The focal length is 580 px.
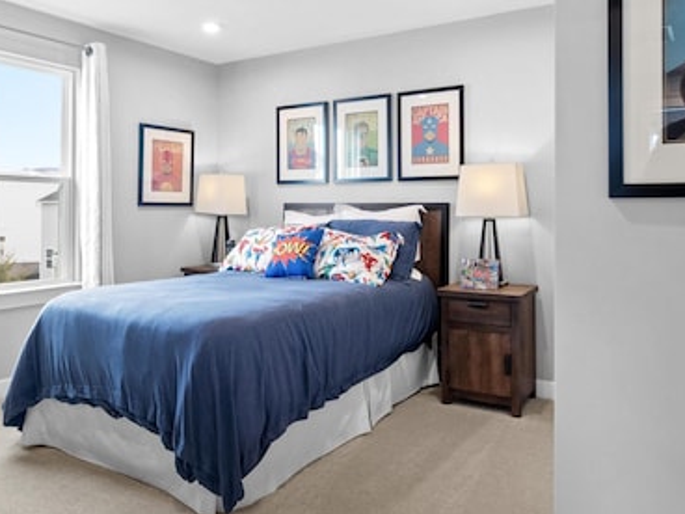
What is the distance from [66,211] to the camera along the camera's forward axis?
4.23 m

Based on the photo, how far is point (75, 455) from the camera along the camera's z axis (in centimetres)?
293

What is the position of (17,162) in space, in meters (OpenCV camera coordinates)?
(-2.11, -0.63, 3.97)

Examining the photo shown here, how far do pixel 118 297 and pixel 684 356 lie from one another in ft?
8.35

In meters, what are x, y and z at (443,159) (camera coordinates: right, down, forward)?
(0.72, -0.69, 3.96)

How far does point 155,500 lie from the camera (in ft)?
8.28

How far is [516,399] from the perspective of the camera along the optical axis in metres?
3.29

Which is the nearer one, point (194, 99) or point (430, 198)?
point (430, 198)

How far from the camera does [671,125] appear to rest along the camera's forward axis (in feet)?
3.55

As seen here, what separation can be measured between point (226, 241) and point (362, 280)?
2.08 metres

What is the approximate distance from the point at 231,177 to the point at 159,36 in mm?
1190

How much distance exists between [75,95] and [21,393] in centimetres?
216

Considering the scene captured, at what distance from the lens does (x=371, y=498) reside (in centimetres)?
245

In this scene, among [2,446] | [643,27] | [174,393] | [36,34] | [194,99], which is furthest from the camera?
[194,99]

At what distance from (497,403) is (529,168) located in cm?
148

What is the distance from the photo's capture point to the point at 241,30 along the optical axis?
418cm

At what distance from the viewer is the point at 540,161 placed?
3.59m

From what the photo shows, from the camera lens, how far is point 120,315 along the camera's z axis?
266 centimetres

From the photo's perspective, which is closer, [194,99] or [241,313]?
[241,313]

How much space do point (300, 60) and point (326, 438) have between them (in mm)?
3053

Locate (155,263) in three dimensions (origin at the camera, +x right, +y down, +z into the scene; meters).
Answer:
(-1.46, 0.04, 4.75)

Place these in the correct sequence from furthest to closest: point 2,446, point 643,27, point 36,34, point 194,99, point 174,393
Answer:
point 194,99 → point 36,34 → point 2,446 → point 174,393 → point 643,27

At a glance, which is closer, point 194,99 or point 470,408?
point 470,408
